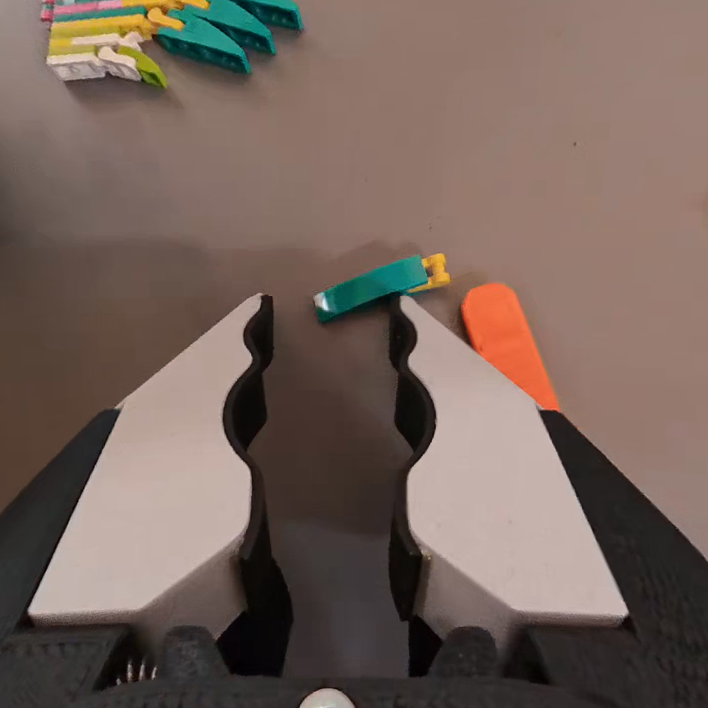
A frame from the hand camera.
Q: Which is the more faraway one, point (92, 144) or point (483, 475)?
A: point (92, 144)
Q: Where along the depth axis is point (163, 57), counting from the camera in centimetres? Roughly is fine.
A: 18
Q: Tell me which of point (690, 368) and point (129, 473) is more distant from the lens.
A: point (690, 368)
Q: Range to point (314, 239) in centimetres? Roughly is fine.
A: 16
